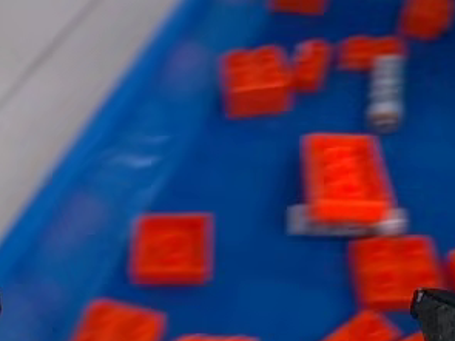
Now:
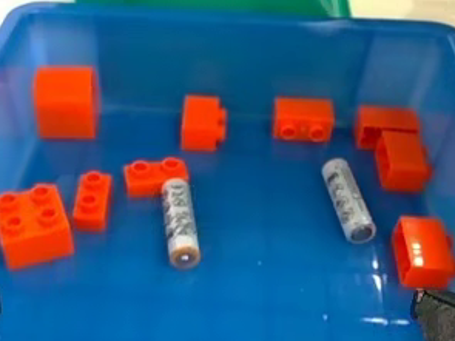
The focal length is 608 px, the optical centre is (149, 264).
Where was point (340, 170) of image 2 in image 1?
out of view
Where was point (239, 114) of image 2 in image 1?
out of view
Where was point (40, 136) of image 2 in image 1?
[273, 7]
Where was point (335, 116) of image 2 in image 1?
out of view
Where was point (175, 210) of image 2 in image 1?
[387, 81]
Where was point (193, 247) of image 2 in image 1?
[397, 114]
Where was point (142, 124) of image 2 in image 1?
[369, 7]
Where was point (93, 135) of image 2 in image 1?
[321, 9]
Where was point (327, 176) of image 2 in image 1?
out of view
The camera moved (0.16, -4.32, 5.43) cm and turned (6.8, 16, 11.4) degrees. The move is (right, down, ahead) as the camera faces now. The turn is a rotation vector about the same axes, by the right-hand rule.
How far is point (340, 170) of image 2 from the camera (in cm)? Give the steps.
Same point in image 1: out of view, so can't triangulate
Estimated depth ≈ 28.9 cm
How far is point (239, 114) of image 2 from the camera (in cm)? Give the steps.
Same point in image 1: out of view, so can't triangulate
Estimated depth ≈ 33.7 cm
